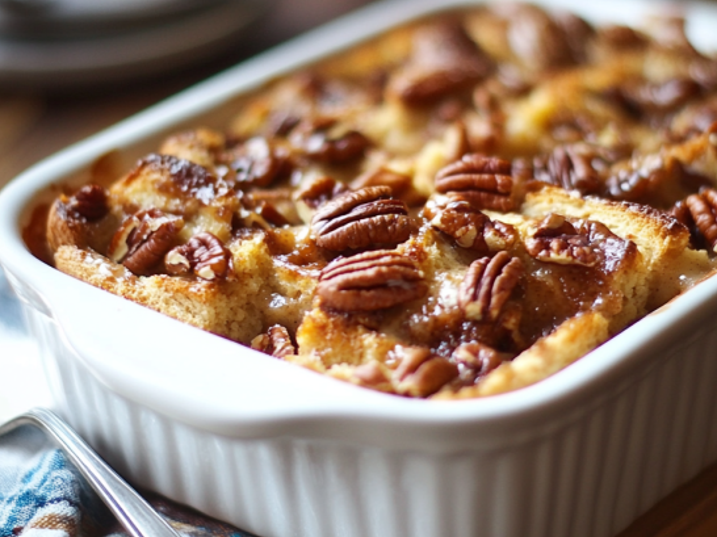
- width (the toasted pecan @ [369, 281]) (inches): 0.7
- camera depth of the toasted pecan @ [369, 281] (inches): 18.2
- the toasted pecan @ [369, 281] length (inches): 1.2
